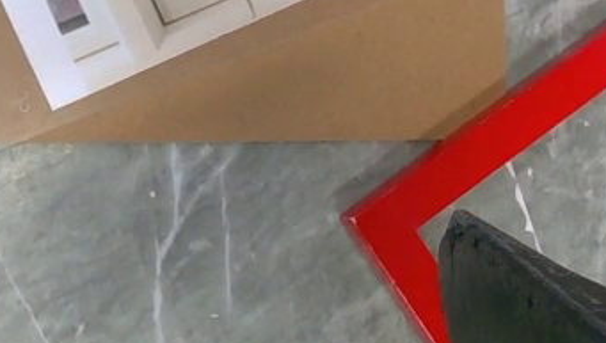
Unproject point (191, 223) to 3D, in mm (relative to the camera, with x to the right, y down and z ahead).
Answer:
(-48, 21, 323)

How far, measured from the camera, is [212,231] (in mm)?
325

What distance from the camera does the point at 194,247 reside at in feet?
1.06

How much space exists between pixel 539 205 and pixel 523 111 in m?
0.05

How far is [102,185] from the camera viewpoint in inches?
12.36

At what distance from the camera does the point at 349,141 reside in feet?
1.10

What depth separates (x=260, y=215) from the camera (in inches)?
13.00

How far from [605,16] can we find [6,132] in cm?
27.6

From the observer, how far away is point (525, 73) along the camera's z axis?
0.36m

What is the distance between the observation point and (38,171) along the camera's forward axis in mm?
308

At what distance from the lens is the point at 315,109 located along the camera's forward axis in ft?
1.09

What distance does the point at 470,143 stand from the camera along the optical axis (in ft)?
1.07

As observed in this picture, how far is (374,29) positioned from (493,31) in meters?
0.06

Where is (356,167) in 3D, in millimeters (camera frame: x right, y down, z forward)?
(23, -2, 340)

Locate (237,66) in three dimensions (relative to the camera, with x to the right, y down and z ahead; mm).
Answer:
(-28, -45, 322)

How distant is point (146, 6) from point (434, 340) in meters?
0.18

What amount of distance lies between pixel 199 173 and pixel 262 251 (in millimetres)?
43

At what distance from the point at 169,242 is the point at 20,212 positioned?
6.2 centimetres
